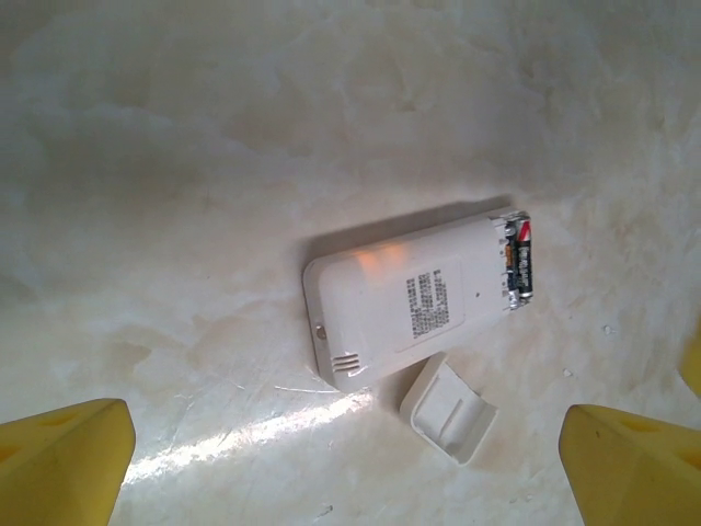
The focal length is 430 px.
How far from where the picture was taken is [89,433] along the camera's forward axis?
0.079 m

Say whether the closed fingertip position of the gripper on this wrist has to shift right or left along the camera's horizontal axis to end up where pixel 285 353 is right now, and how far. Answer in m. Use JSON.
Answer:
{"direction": "left", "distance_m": 0.023}

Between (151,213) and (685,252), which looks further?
(685,252)

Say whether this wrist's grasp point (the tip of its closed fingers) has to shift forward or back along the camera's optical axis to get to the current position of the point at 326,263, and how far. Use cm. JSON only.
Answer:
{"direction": "forward", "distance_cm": 6.4}

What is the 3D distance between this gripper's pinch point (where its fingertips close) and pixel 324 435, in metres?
0.095

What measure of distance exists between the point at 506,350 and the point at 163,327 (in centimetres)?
18.1

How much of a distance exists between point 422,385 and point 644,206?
0.231m

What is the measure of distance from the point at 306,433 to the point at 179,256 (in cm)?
8.8

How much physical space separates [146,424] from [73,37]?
0.120 meters

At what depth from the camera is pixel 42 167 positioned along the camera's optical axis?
0.121m

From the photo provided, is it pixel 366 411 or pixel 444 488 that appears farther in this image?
pixel 444 488

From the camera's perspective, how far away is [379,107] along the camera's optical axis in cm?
17.9

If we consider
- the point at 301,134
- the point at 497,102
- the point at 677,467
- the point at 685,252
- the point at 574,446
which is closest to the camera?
the point at 677,467

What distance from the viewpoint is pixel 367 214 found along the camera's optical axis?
0.181 m

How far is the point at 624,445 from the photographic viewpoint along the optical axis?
7.5 cm

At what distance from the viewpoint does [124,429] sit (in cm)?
9.1

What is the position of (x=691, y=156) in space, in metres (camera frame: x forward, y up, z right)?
(0.339, 0.088, 0.277)

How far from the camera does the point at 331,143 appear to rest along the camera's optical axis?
0.553ft

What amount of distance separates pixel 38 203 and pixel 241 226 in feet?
0.196

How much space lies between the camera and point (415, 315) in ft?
0.580

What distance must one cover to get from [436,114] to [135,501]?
0.633 ft

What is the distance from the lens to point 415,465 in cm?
21.1

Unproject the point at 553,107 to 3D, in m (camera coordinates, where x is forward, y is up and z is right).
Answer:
(0.240, 0.089, 0.118)

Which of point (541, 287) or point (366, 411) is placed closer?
point (366, 411)

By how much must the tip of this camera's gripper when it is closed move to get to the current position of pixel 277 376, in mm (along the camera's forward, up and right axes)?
(73, -8, -26)

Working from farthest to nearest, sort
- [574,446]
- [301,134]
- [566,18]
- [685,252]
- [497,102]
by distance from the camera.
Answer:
[685,252], [566,18], [497,102], [301,134], [574,446]

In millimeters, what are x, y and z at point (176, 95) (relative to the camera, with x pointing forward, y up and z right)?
(138, 55, -53)
